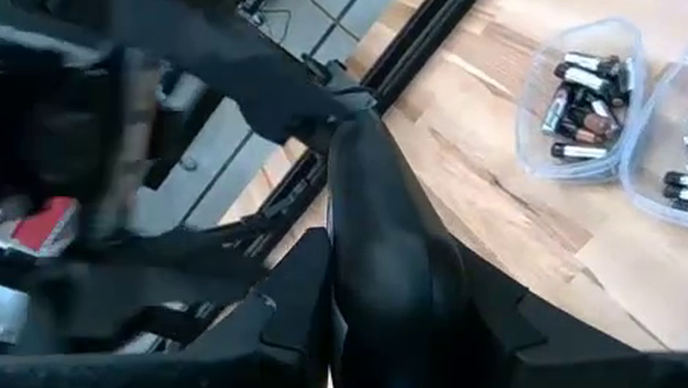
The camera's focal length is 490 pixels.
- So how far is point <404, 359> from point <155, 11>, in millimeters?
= 131
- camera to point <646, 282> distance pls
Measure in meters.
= 0.360
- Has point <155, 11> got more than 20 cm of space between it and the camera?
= No.
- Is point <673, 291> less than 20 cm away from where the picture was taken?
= No.
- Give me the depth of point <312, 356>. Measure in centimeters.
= 6.2
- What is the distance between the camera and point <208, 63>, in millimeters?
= 153
